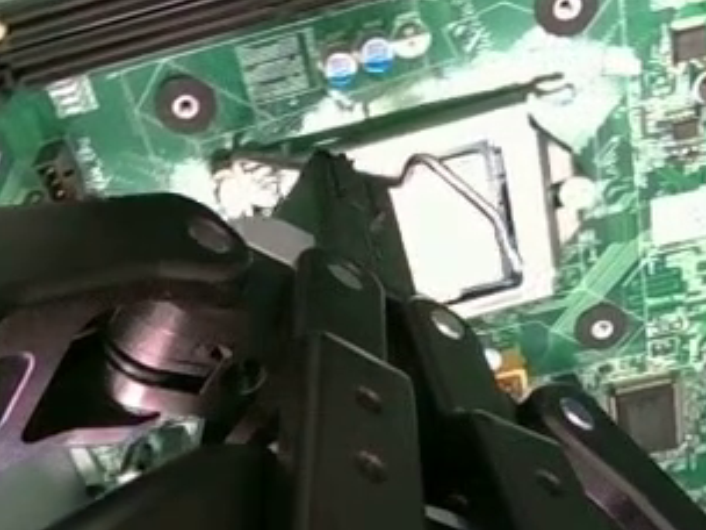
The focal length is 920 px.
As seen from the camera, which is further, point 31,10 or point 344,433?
point 31,10

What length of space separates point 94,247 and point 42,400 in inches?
0.75

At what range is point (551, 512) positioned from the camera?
3.63 inches

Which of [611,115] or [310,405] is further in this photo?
[611,115]

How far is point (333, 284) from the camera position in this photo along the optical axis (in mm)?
117

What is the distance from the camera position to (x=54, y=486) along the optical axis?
0.216 meters

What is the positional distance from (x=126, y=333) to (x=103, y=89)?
0.270 ft

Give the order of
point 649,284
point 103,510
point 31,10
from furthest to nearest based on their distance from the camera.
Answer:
point 649,284
point 31,10
point 103,510

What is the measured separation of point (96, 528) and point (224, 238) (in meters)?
0.050

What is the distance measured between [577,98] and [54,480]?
14.8cm

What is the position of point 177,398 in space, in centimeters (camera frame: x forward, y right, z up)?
(11.1, -2.2, -1.6)

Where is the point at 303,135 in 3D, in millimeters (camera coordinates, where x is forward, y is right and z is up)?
(184, -10, 26)

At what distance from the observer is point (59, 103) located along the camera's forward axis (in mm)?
176

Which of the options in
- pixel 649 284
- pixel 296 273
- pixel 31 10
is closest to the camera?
pixel 296 273

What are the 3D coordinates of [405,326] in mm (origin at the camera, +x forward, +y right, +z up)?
(125, 7, -8)

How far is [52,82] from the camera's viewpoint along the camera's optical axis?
0.562ft

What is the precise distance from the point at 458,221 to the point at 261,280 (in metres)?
0.081

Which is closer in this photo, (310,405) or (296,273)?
(310,405)

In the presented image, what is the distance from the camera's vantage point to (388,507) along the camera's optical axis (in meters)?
0.080

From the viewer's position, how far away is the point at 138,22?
167 millimetres

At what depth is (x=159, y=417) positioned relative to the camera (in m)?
0.110

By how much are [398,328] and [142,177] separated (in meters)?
0.082

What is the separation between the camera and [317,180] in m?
0.154
